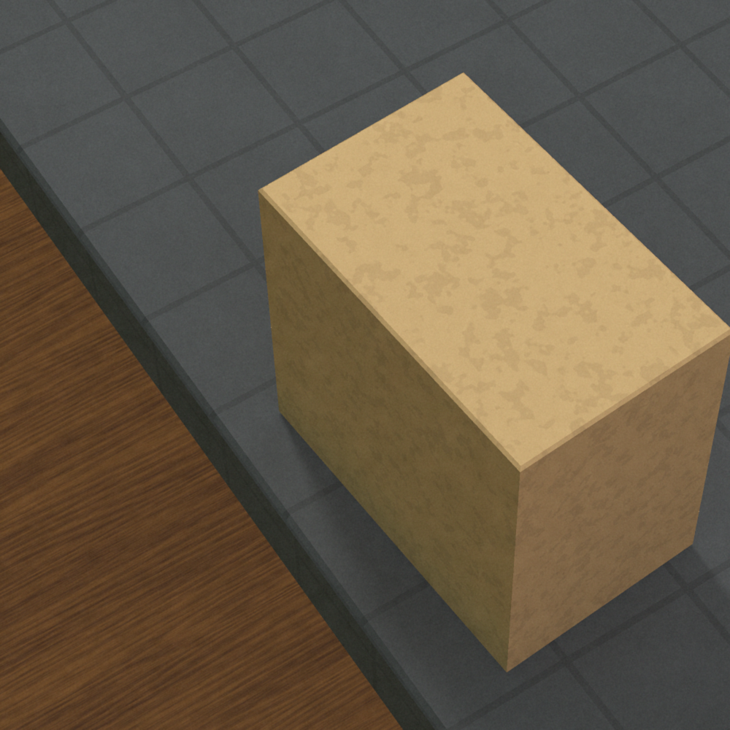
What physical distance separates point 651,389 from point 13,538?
43.50 inches

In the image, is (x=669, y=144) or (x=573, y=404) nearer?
(x=573, y=404)

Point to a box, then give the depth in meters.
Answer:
(490, 365), 0.496 meters

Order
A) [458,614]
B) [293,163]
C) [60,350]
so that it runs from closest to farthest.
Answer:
[458,614]
[293,163]
[60,350]

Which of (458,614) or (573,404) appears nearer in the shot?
(573,404)

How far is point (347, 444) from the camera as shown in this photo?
0.570 meters

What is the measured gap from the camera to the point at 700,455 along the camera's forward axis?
53.9cm

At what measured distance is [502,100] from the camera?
0.669 metres

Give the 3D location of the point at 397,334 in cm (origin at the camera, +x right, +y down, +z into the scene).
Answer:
(0.7, -0.7, 50.1)

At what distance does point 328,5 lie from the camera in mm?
693

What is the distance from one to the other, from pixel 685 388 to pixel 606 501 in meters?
0.035

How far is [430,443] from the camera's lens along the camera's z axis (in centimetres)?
51.8

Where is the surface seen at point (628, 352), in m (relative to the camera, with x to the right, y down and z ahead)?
(0.059, -0.003, 0.497)

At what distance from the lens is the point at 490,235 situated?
51.7 cm

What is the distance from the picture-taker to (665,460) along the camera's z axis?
528 millimetres

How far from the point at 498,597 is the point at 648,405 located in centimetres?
6.7

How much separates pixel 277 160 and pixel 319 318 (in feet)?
0.426

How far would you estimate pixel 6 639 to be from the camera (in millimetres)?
1503
